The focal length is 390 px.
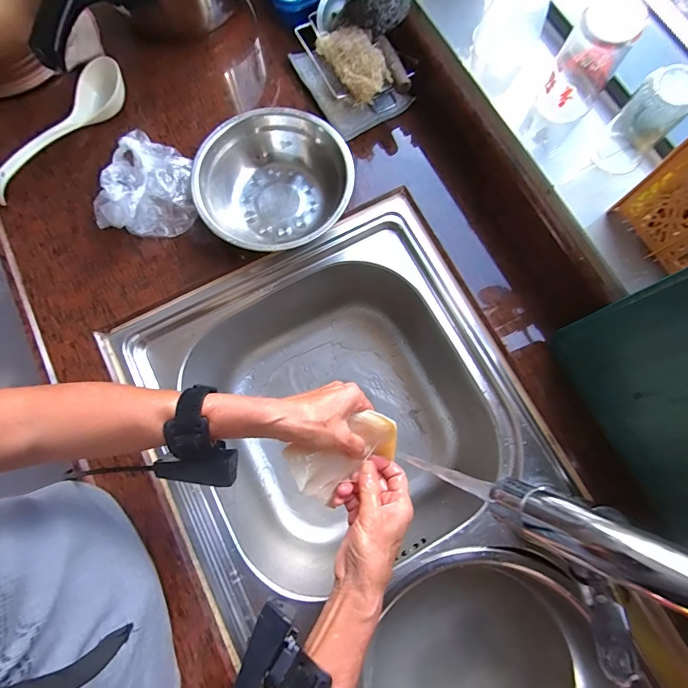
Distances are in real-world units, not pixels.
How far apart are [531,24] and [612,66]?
0.109 metres

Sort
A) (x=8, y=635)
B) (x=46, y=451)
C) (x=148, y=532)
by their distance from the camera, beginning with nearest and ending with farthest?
1. (x=8, y=635)
2. (x=46, y=451)
3. (x=148, y=532)

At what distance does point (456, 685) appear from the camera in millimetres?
483

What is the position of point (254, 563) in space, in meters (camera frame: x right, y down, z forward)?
(-0.103, 0.254, 0.447)

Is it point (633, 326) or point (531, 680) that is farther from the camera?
point (531, 680)

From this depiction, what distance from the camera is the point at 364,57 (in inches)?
18.41

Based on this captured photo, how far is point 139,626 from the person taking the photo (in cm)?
32.4

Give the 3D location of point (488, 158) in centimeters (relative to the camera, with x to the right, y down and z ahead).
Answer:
(17.1, -22.0, 46.0)

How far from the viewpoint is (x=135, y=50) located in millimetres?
584

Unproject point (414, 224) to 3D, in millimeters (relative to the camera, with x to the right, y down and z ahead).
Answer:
(93, -158, 511)

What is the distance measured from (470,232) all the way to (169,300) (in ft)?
1.286

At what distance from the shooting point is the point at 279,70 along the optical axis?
56.2 centimetres

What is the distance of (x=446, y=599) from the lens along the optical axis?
0.503m

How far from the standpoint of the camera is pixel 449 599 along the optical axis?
19.77 inches

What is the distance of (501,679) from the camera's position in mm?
482

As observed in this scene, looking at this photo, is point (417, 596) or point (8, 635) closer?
point (8, 635)

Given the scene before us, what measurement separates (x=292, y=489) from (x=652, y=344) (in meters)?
0.521

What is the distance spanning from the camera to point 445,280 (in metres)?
0.499

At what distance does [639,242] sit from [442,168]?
0.805ft

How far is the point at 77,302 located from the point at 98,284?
0.032 metres

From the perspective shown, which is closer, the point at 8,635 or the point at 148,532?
the point at 8,635

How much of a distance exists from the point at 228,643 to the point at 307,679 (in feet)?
0.471

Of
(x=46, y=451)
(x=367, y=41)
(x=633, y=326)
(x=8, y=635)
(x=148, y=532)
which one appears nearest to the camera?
(x=8, y=635)
